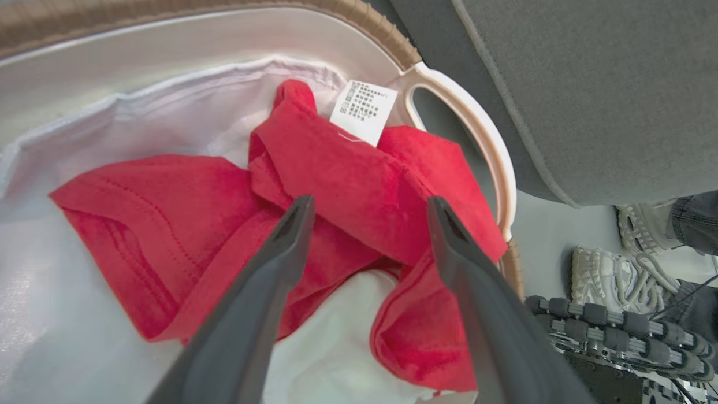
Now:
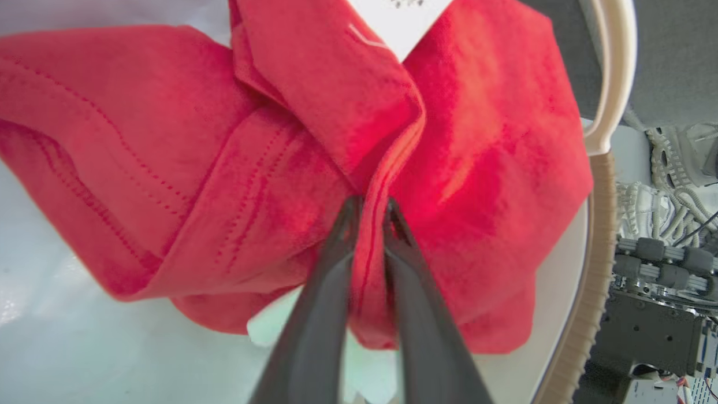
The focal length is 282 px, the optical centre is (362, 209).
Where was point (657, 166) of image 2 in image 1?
[624, 230]
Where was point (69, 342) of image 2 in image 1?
[89, 377]
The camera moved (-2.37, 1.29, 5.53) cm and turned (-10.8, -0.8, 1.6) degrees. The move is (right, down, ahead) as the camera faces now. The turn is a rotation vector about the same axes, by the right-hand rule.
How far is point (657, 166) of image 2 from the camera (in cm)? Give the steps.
Same point in image 1: (624, 230)
Lens distortion: too large to triangulate
Depth by eye ≈ 73.2 cm
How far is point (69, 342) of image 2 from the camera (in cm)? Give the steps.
Same point in image 1: (89, 377)
Lens distortion: too large to triangulate
Depth by eye ≈ 11.9 cm
